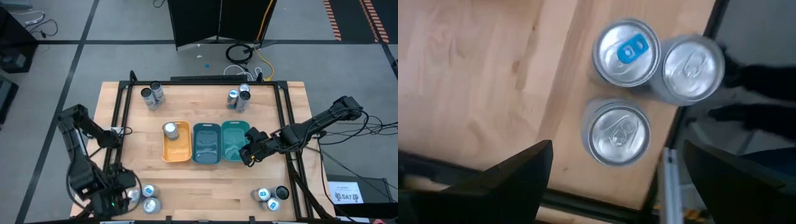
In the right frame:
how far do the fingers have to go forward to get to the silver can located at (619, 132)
5.4 cm

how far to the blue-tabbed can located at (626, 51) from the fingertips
7.8 cm

